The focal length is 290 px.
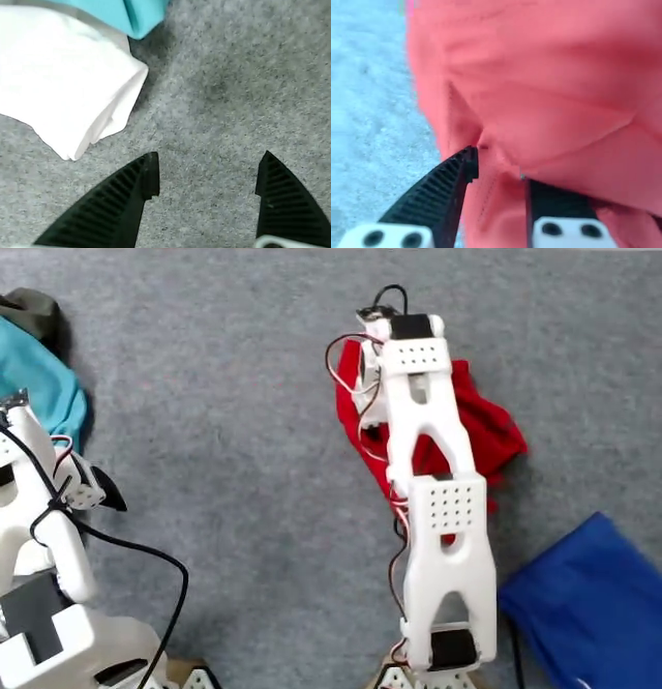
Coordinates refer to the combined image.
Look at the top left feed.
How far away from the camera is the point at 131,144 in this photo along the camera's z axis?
168 millimetres

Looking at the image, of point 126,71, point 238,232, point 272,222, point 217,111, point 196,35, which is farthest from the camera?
point 238,232

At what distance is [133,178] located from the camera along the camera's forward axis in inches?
4.46

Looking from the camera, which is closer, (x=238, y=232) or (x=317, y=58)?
(x=317, y=58)

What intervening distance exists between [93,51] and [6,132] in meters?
0.088

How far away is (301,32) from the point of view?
0.133m

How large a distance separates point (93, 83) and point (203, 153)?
0.085 metres

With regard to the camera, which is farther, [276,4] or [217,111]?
[217,111]

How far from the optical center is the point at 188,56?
0.459ft

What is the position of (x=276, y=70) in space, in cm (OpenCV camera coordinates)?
(5.4, -2.6, 14.4)

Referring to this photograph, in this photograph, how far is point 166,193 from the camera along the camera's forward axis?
190 millimetres

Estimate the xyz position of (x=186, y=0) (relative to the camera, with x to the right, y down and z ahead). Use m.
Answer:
(0.009, -0.054, 0.126)

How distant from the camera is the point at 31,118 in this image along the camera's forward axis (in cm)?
13.5

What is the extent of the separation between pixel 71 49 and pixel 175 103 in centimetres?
6.2

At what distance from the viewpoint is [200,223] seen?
20.5cm

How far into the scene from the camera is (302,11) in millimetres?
129

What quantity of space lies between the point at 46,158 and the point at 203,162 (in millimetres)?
91
